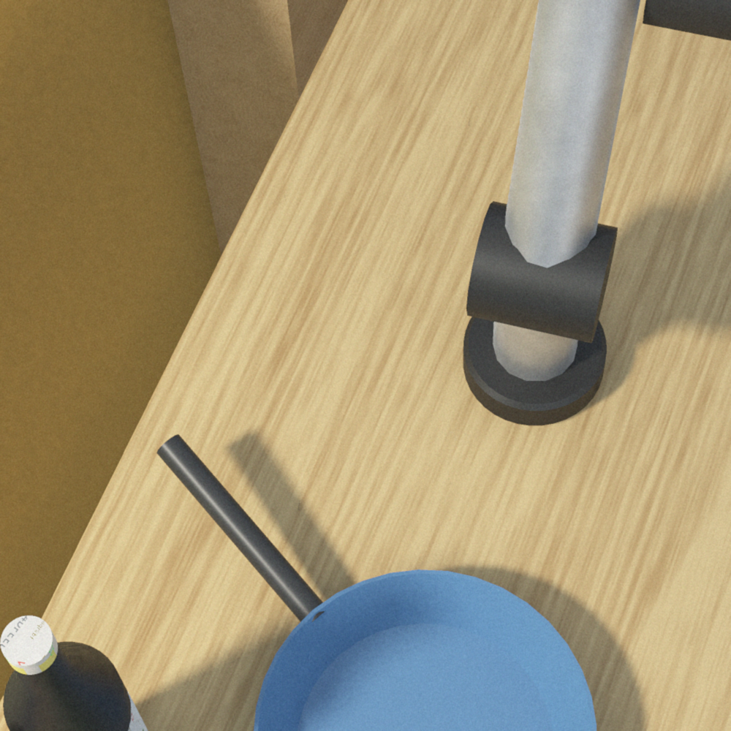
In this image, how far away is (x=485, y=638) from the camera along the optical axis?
53.59 inches

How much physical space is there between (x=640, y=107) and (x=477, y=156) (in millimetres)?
148

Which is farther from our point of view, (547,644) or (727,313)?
(727,313)

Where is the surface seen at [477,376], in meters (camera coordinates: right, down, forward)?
(0.087, 0.009, 1.428)

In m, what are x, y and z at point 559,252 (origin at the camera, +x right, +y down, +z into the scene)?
(0.135, -0.079, 1.288)

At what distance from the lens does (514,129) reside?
61.84 inches

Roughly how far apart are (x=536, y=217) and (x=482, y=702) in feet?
1.162

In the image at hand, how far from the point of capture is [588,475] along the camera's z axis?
142.3 cm

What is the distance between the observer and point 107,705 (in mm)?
1148

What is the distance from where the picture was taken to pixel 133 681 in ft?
4.467

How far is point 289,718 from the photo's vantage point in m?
1.328

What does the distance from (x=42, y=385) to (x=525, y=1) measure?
0.599 metres

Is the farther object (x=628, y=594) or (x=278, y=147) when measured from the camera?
(x=278, y=147)

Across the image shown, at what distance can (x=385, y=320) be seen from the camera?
1.492 m

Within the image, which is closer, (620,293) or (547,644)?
(547,644)

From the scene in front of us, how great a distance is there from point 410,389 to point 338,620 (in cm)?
21.2

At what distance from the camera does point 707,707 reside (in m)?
1.337

